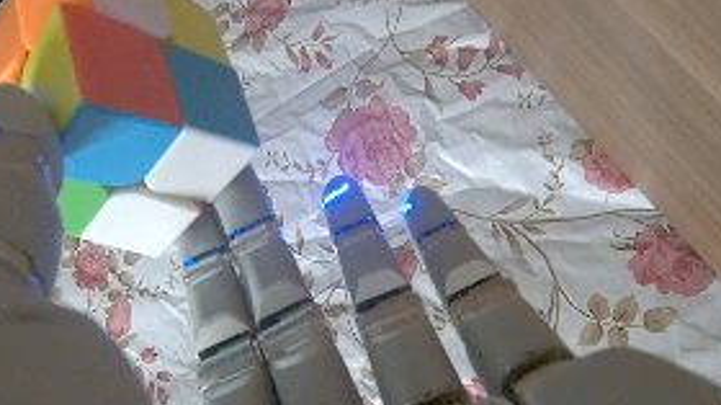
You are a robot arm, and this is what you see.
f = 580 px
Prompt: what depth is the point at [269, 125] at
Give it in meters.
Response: 0.603m

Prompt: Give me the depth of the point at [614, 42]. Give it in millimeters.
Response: 388mm

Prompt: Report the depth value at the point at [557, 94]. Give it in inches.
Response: 20.3in

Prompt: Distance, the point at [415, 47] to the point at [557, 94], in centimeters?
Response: 14.2cm

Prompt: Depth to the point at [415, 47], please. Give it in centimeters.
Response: 58.5cm

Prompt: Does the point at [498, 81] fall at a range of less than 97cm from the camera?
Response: yes

